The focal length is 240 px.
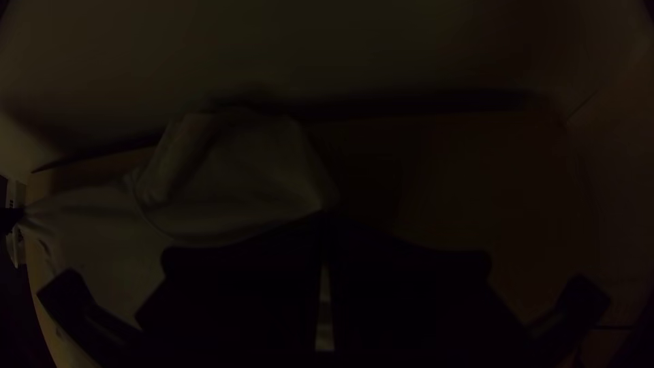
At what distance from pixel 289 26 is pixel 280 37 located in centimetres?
1.2

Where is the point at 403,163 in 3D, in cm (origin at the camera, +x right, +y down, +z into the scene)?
(6.3, 0.7, 18.4)

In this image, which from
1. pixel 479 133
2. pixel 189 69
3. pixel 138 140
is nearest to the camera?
pixel 189 69

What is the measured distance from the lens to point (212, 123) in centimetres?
16.2

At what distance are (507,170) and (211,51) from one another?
27.9cm

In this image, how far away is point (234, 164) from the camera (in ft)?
0.508

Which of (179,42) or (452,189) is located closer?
(179,42)

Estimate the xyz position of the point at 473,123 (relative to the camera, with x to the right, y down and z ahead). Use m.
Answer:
(0.143, -0.031, 0.194)

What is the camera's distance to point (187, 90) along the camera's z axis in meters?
0.184

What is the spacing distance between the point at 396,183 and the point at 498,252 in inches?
4.60

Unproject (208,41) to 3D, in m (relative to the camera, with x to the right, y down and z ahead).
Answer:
(-0.087, -0.084, 0.142)

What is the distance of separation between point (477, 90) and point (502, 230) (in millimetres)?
149

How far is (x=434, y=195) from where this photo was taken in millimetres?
173

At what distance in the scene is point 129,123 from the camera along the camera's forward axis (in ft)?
0.686

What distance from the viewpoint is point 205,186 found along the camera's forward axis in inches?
6.01

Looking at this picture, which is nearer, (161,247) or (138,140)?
(161,247)

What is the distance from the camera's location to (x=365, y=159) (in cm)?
18.7

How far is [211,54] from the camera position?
15.3 cm

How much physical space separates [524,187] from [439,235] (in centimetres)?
11.2

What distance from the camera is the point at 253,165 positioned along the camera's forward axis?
0.152 metres

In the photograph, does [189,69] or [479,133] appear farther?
[479,133]

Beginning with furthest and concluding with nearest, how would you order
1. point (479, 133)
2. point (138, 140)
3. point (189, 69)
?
point (138, 140) > point (479, 133) > point (189, 69)

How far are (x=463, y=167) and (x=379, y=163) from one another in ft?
0.254
